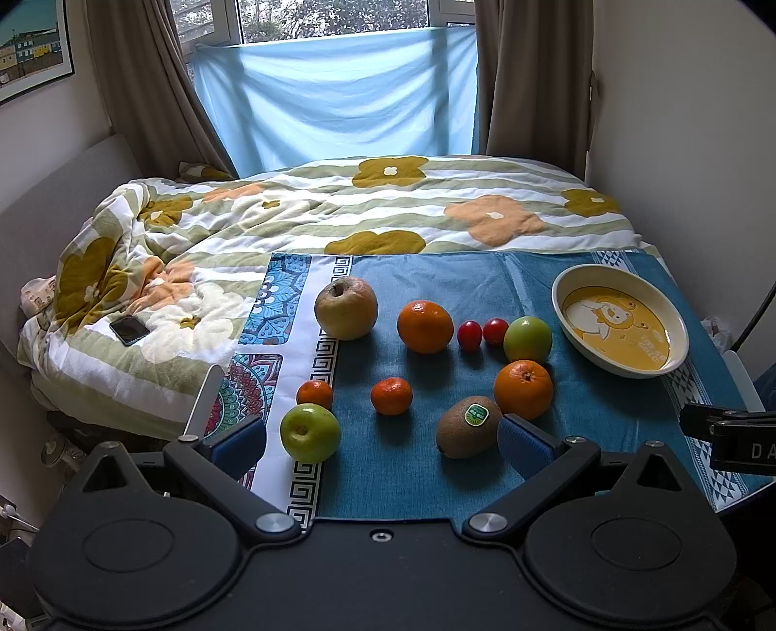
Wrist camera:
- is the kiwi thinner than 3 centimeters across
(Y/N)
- N
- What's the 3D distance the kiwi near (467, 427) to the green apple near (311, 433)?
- In the real scene, the kiwi and the green apple are separated by 13.3 centimeters, point to point.
